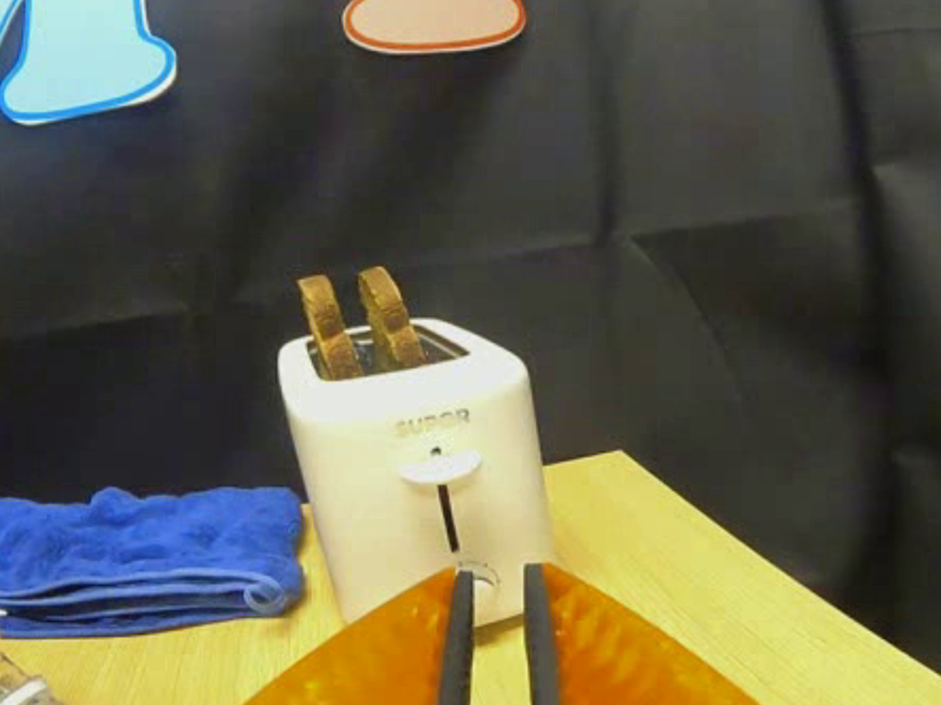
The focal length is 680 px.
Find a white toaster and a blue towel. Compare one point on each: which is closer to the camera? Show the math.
White toaster: pixel (416, 437), depth: about 30.2 cm
Blue towel: pixel (123, 564), depth: about 35.4 cm
Depths: 30.2 < 35.4
Closer to the camera: white toaster
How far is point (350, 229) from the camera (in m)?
0.521
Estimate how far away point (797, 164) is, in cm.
49.4
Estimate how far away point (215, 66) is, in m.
0.468
